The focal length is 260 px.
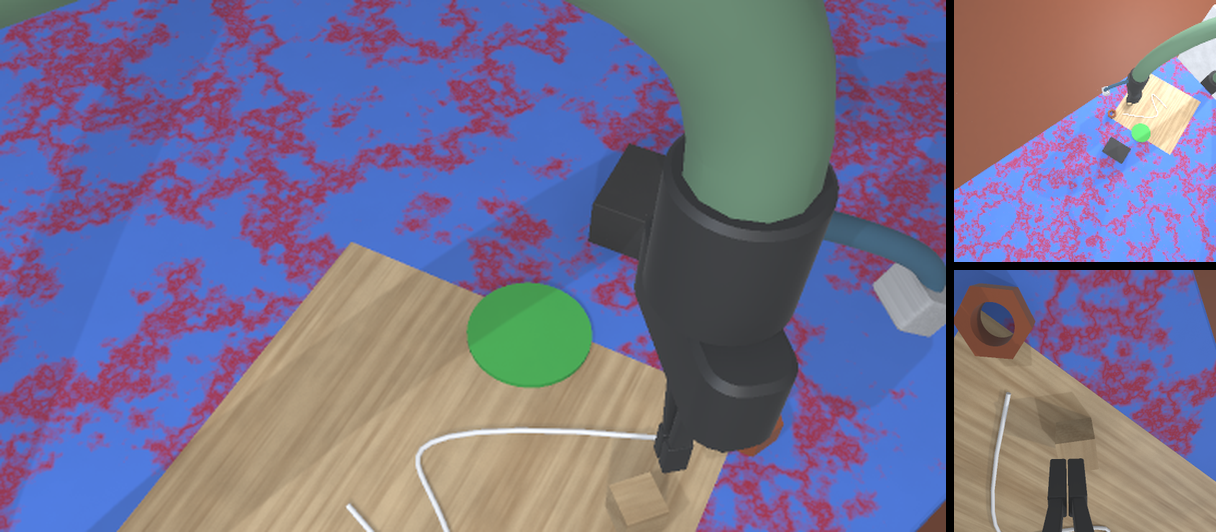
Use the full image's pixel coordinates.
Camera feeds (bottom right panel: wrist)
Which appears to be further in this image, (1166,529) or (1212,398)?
(1166,529)

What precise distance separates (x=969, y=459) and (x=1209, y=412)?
7.80 inches

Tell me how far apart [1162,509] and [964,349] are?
229mm

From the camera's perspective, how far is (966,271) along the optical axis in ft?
0.485

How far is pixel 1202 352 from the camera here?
183 millimetres

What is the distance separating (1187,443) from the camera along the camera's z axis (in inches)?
8.69

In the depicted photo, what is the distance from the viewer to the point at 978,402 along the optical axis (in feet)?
0.616

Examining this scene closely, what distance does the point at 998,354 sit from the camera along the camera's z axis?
0.497ft

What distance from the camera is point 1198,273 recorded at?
71.8 cm

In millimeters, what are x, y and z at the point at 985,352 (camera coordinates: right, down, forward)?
(-59, -29, 150)

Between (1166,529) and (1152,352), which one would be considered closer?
(1152,352)

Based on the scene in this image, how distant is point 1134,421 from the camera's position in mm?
206

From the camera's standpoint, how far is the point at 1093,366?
0.182 metres

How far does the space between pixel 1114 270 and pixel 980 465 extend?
0.180 metres

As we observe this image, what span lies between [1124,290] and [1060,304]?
0.133 feet

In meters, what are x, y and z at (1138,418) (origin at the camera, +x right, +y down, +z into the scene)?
(0.042, 0.014, 0.206)

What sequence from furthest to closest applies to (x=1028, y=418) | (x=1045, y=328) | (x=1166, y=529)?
1. (x=1166, y=529)
2. (x=1028, y=418)
3. (x=1045, y=328)

